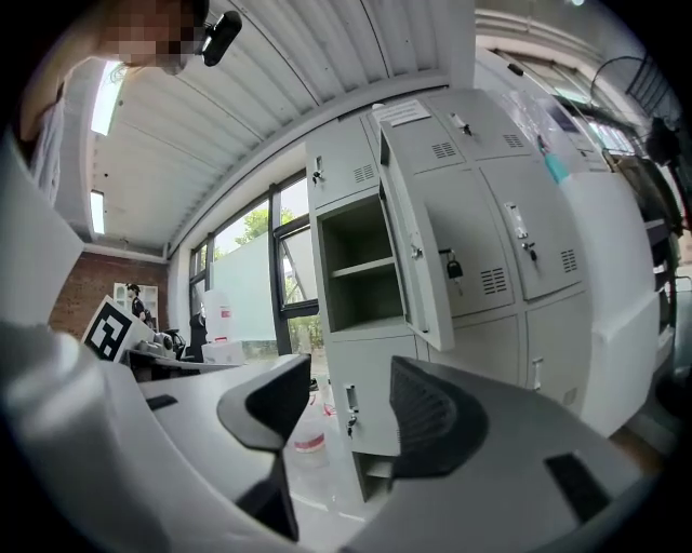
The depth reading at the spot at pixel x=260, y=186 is 170.5 cm.
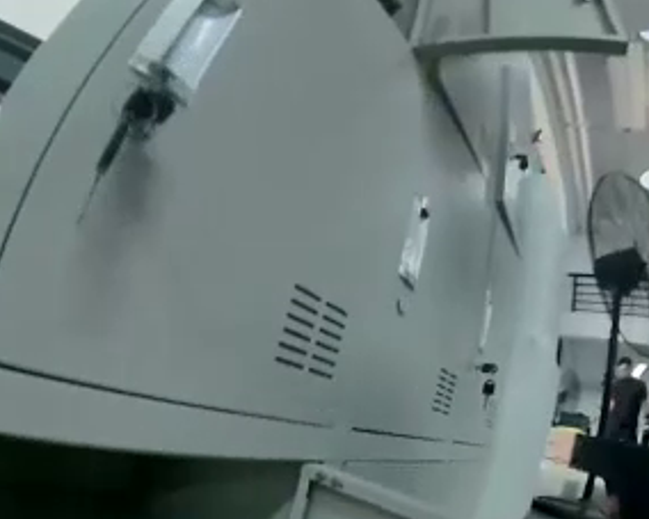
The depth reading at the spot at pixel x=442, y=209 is 44.6 cm.
